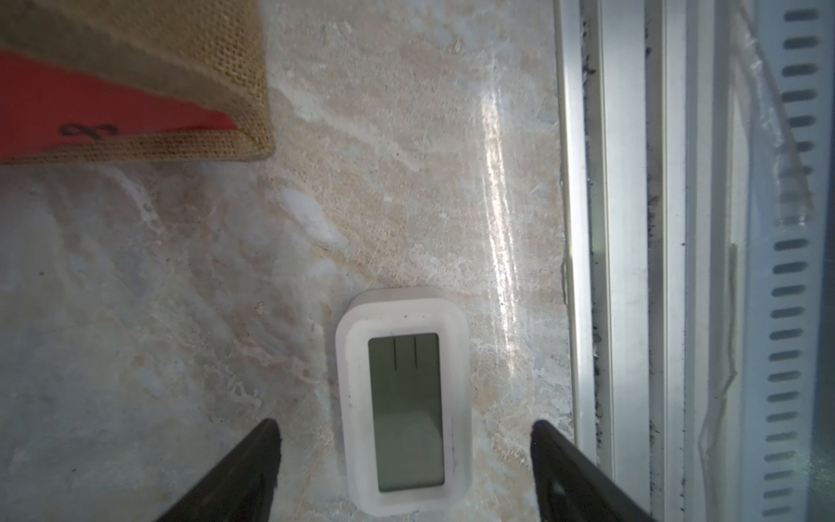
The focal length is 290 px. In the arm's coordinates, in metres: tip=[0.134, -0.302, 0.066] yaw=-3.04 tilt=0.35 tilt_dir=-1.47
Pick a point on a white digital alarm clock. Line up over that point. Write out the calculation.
White digital alarm clock: pixel (403, 402)
Going straight down, the gripper lands at: (412, 392)
Offset right in the picture ≈ -0.003 m
Offset up in the picture ≈ -0.004 m
Picture right, in the arm's axes = (cos(yaw), sin(yaw)) = (cos(-3.04), sin(-3.04)) = (-0.995, -0.101)
Picture up, in the arm's axes = (-sin(yaw), cos(yaw)) = (0.101, -0.995)
Move = offset right × picture right + offset up × picture up = -0.003 × (-0.995, -0.101) + (-0.004) × (0.101, -0.995) = (0.003, 0.004) m
New position = tip + move = (0.134, -0.302) + (0.003, 0.004) = (0.137, -0.298) m
Distance to move = √(0.003² + 0.004²) = 0.005 m
Already lined up (within 0.02 m)? 0.005 < 0.02, so yes
